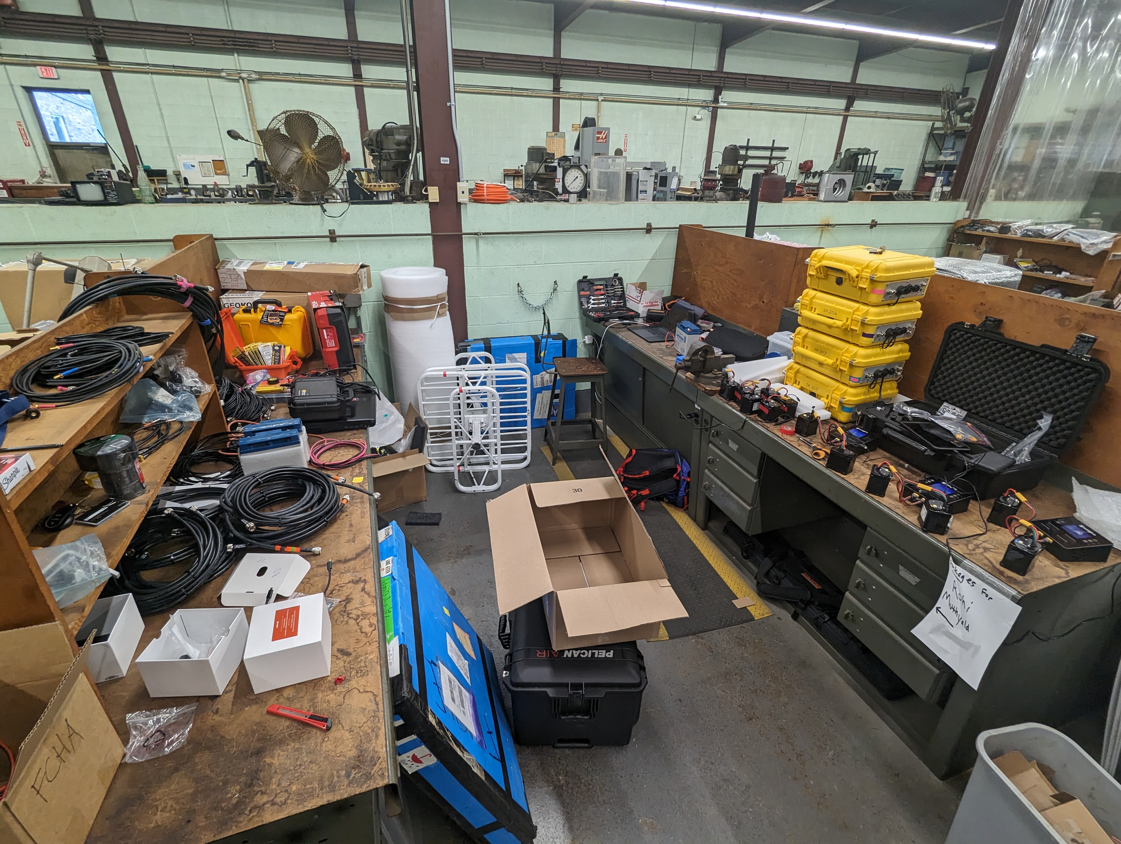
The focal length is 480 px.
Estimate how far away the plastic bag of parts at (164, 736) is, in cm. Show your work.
Edges: (126, 719), (195, 709)
Physical size ≈ 13.3 cm
Apparent size = √((195 − 126)² + (719 − 709)²) = 70 px
Distance = focal length × physical size / apparent size = 480 × 13.3 / 70 = 91.2 cm
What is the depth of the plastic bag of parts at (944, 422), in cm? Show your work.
Edges: (894, 403), (989, 445)
Physical size ≈ 37.0 cm
Apparent size = √((989 − 894)² + (445 − 403)²) = 104 px
Distance = focal length × physical size / apparent size = 480 × 37.0 / 104 = 170.8 cm
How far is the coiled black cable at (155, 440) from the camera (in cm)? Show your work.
Edges: (139, 455), (186, 423)
Physical size ≈ 17.2 cm
Apparent size = √((186 − 139)² + (455 − 423)²) = 57 px
Distance = focal length × physical size / apparent size = 480 × 17.2 / 57 = 144.8 cm
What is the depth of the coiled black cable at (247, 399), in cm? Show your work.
Edges: (217, 387), (271, 407)
Physical size ≈ 24.3 cm
Apparent size = √((271 − 217)² + (407 − 387)²) = 58 px
Distance = focal length × physical size / apparent size = 480 × 24.3 / 58 = 201.1 cm
